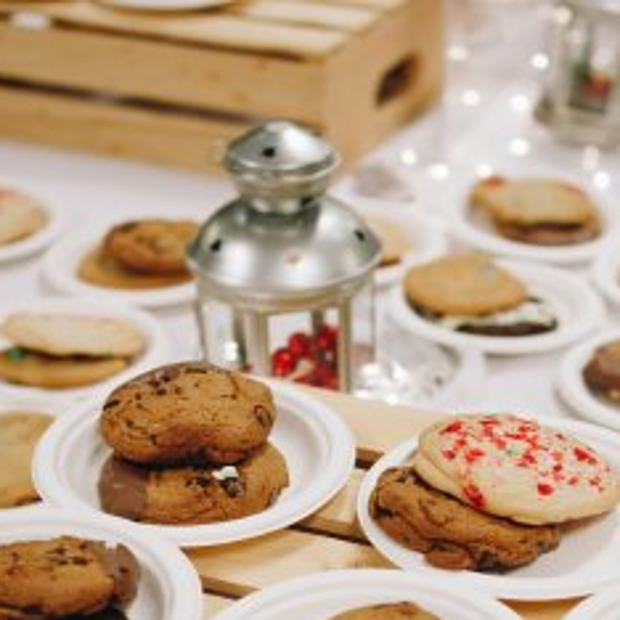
nearer item, the metal lantern near 287,266 vs the spot at 54,279: metal lantern near 287,266
sensor-to-white frosted cookie near 517,470 distance (mm): 973
viewer distance to the spot at 223,268 (mm): 1102
dist the metal lantern near 287,266 to the white frosted cookie near 517,470 (mm): 200
the spot at 536,507 depth from viewpoint (mm): 956
the spot at 54,279 ↔ the spot at 133,245 distance (mm): 56
the spot at 536,507 / the spot at 223,268 distance (mm): 240
the spot at 133,245 distance to camera (mm): 1397
